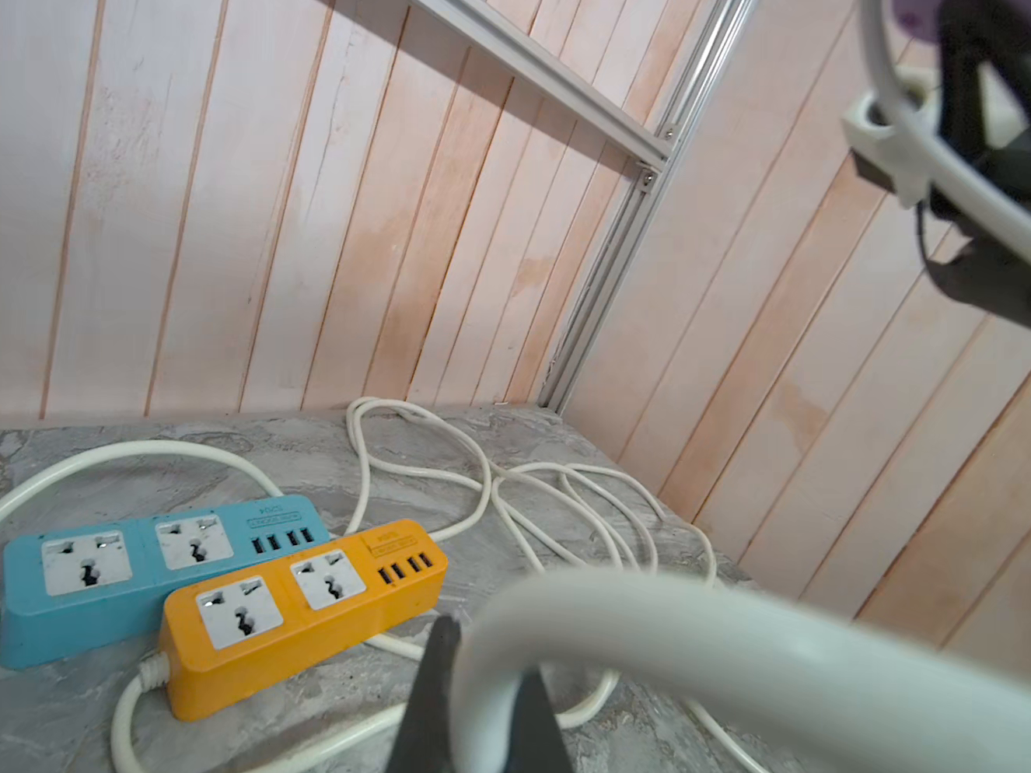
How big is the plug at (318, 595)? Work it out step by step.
Real size ≈ 15.7 cm
Edges: (169, 663), (436, 543)
Size in the image = sqrt((436 - 169)^2 + (663 - 543)^2) = 293 px
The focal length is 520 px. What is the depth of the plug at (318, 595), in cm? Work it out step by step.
Depth = focal length * real size / size in the image = 520 * 15.7 / 293 = 27.9 cm
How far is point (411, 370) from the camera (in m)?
0.633
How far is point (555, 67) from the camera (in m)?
0.519
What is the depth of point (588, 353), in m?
0.804
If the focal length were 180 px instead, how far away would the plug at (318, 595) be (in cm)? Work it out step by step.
Depth = focal length * real size / size in the image = 180 * 15.7 / 293 = 9.6 cm
